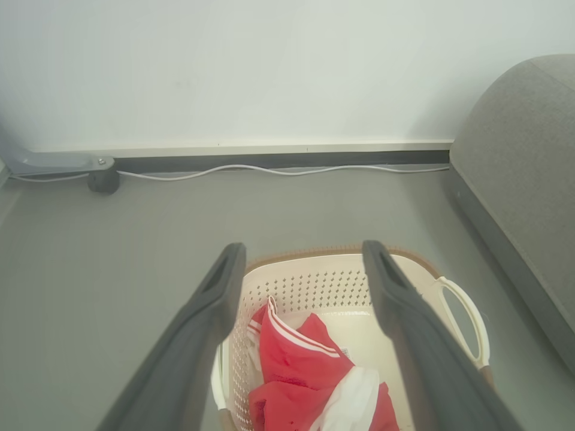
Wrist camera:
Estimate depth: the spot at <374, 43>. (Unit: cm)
57.4 cm
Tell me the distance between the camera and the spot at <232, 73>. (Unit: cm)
60.1 cm
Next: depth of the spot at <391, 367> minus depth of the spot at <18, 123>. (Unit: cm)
-20.2 cm
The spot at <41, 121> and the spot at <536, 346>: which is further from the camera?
the spot at <41, 121>
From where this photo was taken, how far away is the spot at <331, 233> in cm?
63.0 cm
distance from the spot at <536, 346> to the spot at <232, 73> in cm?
76.8 cm
